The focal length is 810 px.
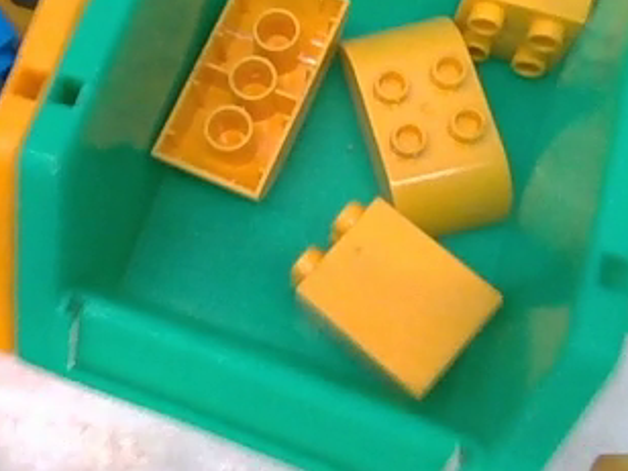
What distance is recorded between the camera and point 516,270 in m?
0.21

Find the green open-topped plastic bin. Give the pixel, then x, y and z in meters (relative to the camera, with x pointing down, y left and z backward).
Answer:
(235,380), at (0.033, 0.018, -0.184)

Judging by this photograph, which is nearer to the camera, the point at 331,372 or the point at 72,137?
the point at 72,137

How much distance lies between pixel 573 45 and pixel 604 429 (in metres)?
0.10

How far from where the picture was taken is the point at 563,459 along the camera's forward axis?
0.734 ft

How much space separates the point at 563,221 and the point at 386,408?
56mm

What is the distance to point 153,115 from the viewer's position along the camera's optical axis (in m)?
0.21

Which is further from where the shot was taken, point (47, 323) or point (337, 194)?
point (337, 194)

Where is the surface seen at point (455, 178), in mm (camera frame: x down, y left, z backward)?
(-15, -36, -218)

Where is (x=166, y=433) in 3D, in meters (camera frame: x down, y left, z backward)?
(0.055, 0.042, -0.224)

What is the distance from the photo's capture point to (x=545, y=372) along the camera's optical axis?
0.524 feet

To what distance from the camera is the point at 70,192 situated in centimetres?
16.4

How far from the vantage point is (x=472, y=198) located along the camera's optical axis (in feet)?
0.73

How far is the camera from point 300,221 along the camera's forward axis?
0.769 ft

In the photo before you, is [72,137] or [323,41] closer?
[72,137]

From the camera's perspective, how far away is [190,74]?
226mm

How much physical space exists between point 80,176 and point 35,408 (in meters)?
0.09

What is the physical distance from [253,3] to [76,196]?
0.09 meters
